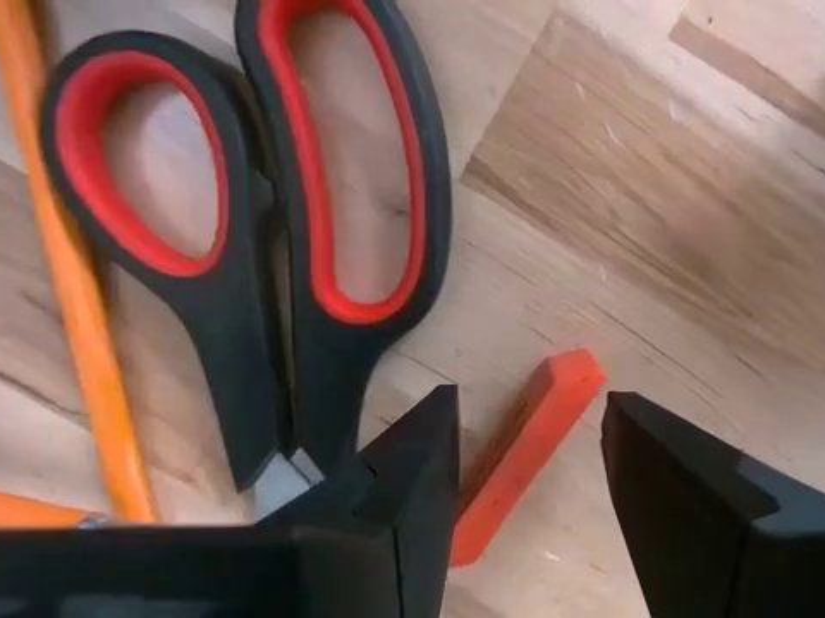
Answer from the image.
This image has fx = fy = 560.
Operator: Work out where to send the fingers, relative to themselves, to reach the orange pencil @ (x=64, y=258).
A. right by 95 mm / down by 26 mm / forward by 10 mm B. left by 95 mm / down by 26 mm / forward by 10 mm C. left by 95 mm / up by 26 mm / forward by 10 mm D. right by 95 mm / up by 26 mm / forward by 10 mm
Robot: C
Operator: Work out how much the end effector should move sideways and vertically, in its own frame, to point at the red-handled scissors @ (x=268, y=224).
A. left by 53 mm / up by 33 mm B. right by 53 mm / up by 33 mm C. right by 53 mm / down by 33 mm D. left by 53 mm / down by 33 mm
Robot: A
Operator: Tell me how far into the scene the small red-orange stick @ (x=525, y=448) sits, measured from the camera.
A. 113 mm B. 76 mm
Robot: A
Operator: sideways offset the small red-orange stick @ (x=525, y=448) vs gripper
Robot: Left by 3 mm.
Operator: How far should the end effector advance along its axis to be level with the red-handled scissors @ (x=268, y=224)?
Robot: 12 mm.
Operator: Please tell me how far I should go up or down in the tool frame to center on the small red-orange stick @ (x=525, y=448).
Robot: Down by 11 mm.
